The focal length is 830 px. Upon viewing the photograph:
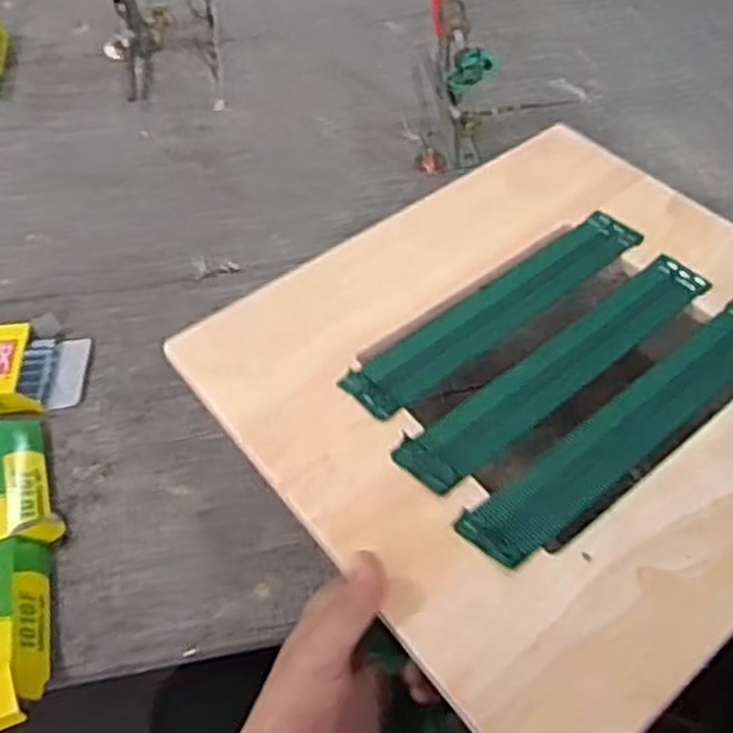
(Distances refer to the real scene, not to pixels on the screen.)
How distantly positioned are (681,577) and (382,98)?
26.17 inches

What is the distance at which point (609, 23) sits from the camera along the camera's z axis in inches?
39.08

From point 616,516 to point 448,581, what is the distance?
11.3cm

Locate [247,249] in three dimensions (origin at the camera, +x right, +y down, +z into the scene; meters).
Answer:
(-0.117, -0.117, 0.856)

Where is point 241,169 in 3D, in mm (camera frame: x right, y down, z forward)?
(-132, -213, 920)

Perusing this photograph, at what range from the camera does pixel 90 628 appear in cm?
67.7

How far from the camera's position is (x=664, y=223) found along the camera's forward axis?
664 millimetres

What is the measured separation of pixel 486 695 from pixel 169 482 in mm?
376

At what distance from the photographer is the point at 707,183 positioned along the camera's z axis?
0.828 meters

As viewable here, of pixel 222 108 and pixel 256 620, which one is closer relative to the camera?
pixel 256 620

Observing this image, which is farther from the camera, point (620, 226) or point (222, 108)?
point (222, 108)

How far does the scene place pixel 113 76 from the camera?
3.329 ft

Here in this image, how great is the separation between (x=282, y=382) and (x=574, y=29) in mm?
657

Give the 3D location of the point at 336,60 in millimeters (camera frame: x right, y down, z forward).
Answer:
(-33, -365, 1006)

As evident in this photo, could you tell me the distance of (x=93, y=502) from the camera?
73.0 cm

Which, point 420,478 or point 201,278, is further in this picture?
point 201,278

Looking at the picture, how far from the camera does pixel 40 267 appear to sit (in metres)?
0.885

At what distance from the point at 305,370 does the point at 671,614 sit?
290mm

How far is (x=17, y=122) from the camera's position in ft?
3.271

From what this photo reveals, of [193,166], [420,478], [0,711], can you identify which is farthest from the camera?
[193,166]

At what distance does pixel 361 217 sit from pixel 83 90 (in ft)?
1.283

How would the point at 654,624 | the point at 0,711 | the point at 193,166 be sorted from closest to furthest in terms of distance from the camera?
the point at 654,624 → the point at 0,711 → the point at 193,166

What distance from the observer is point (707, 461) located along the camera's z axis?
0.523m
